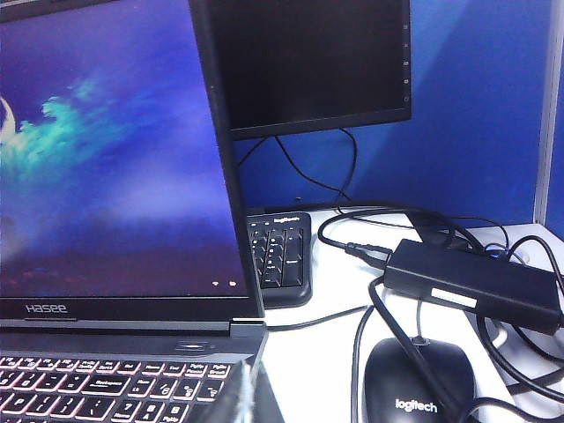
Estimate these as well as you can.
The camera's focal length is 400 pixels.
**In 3D, how far are the fingertips from the laptop (centimetres)?**
24.3 cm

**How far does the black keyboard at (280, 237) lie from the point of view of this shot (centimetres)?**
43.0 cm

